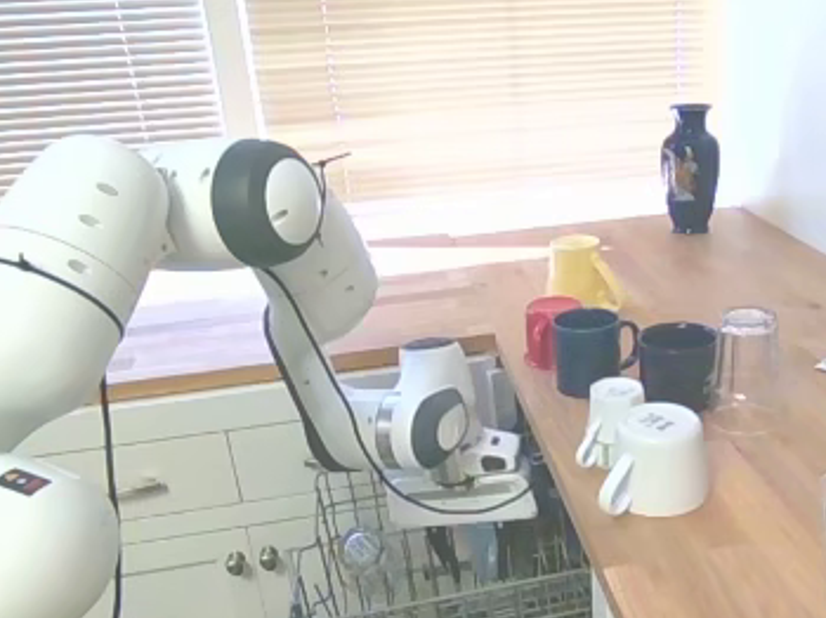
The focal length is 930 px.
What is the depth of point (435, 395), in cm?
106.2
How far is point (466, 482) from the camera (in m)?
1.179
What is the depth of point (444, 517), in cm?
121.3
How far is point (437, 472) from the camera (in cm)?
115.9
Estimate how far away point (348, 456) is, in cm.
106.7
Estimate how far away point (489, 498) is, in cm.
119.2
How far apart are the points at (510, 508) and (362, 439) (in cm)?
23.6
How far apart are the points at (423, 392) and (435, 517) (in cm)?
22.8
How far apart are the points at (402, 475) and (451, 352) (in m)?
0.191
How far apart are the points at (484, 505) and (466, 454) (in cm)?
8.8
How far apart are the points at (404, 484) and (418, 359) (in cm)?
19.5
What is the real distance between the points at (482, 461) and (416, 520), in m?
0.142
